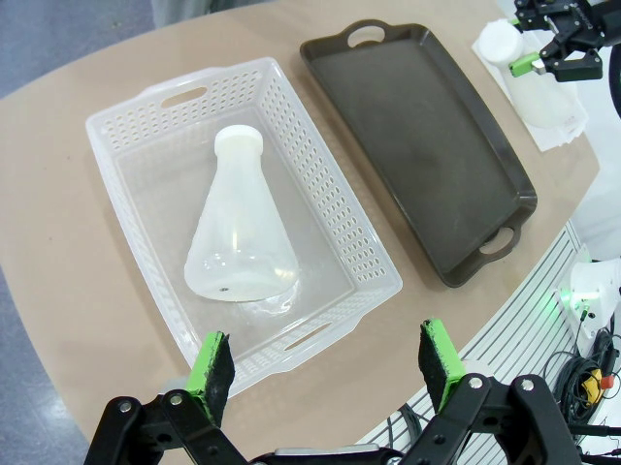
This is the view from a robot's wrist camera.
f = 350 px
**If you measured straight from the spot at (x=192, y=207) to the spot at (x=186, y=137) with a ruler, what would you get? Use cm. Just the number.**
8.7

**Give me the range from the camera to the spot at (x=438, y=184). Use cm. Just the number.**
47.8

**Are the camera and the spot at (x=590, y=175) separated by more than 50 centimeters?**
yes

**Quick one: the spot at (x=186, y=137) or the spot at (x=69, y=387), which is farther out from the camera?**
spot at (x=186, y=137)

